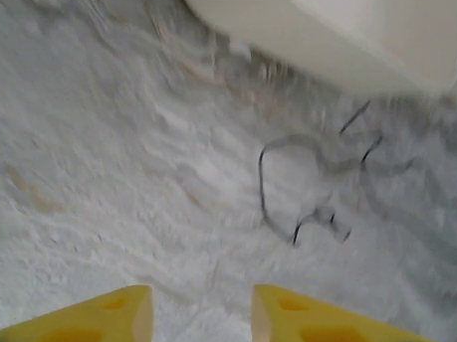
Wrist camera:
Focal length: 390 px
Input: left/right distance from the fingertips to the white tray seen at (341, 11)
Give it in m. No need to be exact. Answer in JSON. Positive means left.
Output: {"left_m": -0.12}
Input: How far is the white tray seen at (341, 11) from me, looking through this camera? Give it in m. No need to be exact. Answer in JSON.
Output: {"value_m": 0.34}
